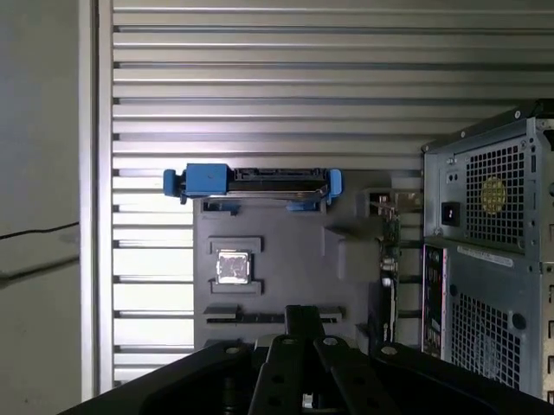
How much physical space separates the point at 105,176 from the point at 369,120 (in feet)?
0.982

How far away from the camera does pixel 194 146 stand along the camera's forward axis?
1.240 ft

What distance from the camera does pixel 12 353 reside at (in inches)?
46.41

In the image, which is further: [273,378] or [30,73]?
[30,73]

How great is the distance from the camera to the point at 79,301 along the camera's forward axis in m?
1.165

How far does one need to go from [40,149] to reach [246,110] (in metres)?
1.127

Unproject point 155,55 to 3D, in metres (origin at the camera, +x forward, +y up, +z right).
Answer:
(0.376, 0.172, -0.135)

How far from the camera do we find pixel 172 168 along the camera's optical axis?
378mm

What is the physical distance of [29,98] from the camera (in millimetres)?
1175

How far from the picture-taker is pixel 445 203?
348mm

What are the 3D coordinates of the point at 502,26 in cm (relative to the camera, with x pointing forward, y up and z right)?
(37.4, 20.4, 24.9)

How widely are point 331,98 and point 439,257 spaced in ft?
0.659

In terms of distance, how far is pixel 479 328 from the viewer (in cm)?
27.5

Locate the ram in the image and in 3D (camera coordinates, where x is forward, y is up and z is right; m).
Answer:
(252, 319), at (0.363, -0.115, -0.027)

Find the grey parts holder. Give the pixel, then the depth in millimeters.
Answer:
(277, 251), 372 millimeters

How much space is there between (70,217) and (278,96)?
1.084 metres

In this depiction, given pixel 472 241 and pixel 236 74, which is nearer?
pixel 472 241

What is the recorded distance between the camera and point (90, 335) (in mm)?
379

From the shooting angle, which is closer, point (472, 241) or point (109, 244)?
point (472, 241)
